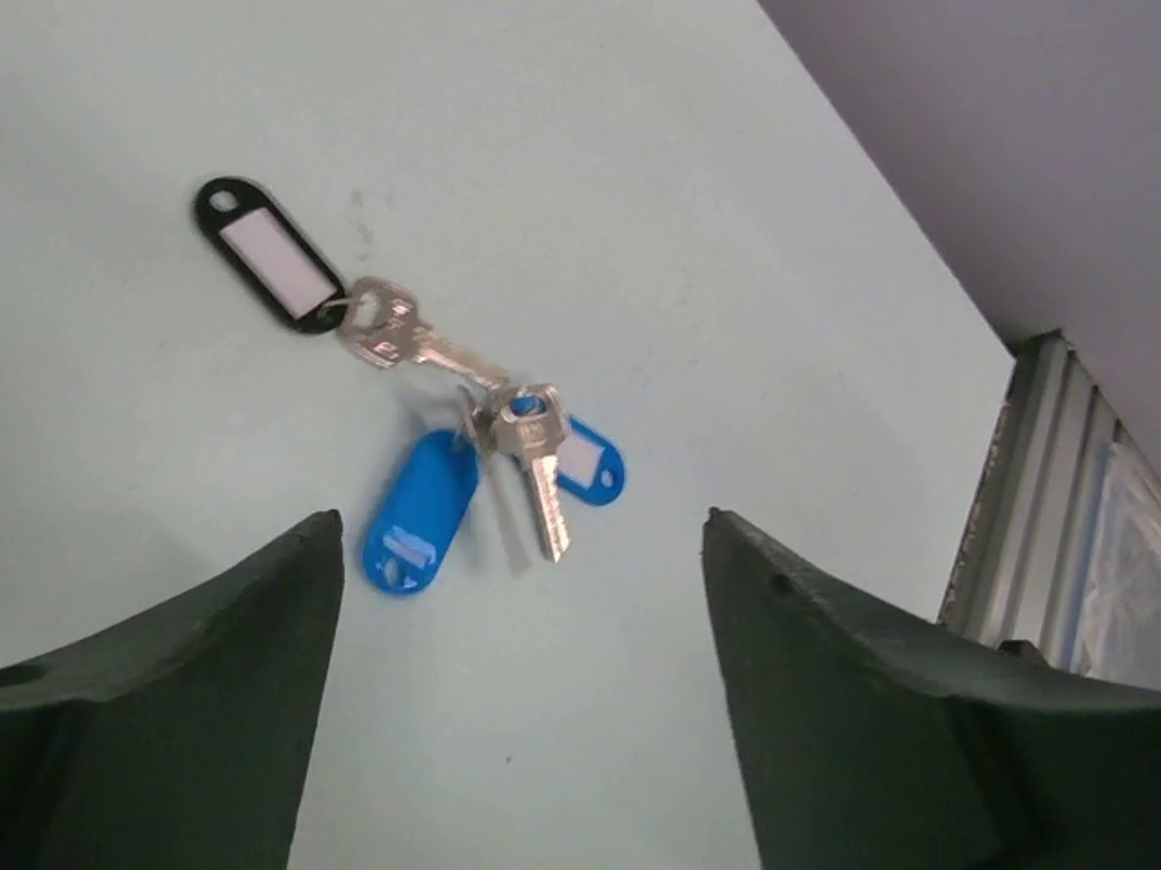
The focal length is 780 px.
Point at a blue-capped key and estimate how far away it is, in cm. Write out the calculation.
Position in the image: (421, 515)
Opposite edges: (383, 591), (460, 437)
Size in pixels = √((460 − 383)² + (591 − 437)²) = 172 px
True size ≈ 4.8 cm
Distance from the camera = focal length × true size / size in pixels = 780 × 4.8 / 172 = 21.8 cm
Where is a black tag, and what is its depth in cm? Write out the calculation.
Position in the image: (245, 225)
Opposite edges: (208, 183), (334, 327)
Size in pixels = √((334 − 208)² + (327 − 183)²) = 191 px
True size ≈ 4.8 cm
Distance from the camera = focal length × true size / size in pixels = 780 × 4.8 / 191 = 19.6 cm
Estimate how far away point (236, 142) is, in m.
0.208
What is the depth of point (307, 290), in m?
0.207
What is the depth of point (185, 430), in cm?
18.4
